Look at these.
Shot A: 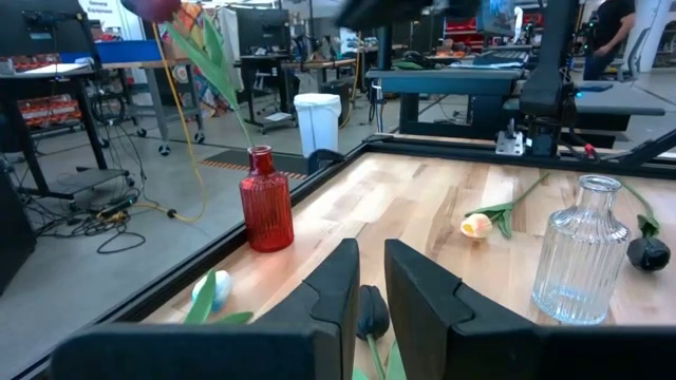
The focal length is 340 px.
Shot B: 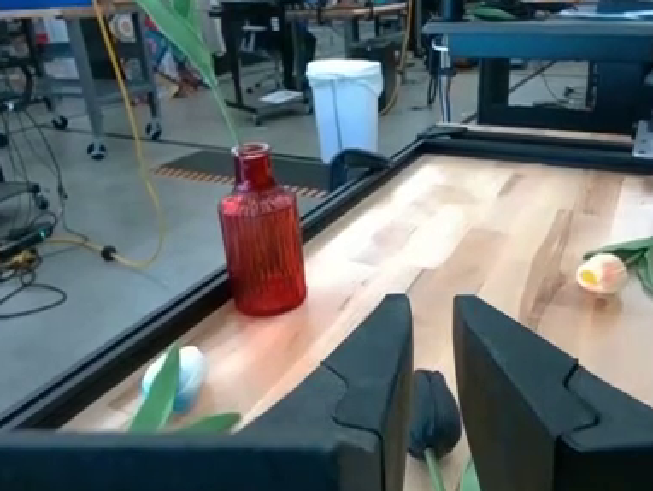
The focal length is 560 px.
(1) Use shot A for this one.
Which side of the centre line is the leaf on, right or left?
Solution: left
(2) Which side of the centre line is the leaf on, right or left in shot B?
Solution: left
